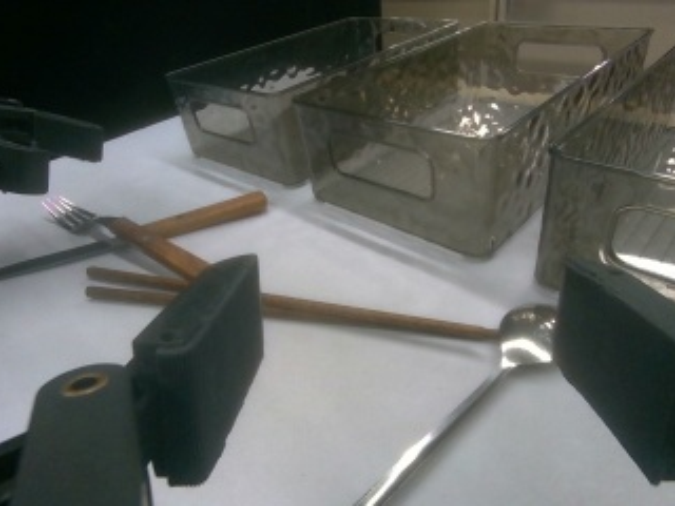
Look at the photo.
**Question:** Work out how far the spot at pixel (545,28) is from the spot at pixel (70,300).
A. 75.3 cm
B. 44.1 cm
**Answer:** B. 44.1 cm

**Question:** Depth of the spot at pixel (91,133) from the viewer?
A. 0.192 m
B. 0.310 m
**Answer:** B. 0.310 m

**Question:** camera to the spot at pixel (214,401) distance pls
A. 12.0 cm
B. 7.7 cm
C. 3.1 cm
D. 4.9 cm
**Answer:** B. 7.7 cm

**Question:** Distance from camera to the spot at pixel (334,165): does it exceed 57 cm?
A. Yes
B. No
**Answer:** B. No

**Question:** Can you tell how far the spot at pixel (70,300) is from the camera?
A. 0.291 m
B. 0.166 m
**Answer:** A. 0.291 m

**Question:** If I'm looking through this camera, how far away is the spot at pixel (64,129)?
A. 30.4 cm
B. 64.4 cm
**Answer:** A. 30.4 cm

